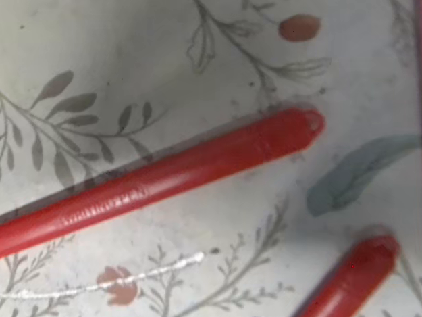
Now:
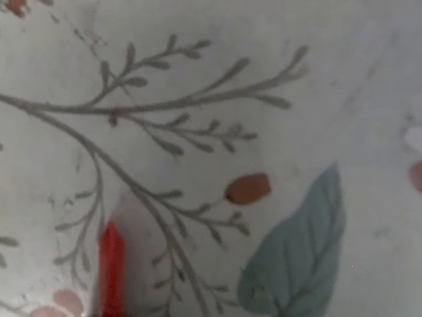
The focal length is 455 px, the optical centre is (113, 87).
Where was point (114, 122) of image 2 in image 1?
out of view
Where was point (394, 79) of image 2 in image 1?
out of view
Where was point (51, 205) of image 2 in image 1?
out of view
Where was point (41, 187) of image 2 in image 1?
out of view
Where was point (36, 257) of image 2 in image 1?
out of view
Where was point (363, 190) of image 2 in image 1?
out of view
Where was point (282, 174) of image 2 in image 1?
out of view
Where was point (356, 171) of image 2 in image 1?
out of view
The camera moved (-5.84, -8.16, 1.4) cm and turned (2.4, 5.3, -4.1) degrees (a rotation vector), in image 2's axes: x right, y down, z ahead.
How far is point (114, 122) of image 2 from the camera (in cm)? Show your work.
Match in image 1: out of view, so can't triangulate
Estimated depth ~ 8.8 cm
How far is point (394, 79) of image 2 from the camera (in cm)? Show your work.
Match in image 1: out of view, so can't triangulate
Estimated depth ~ 7.6 cm
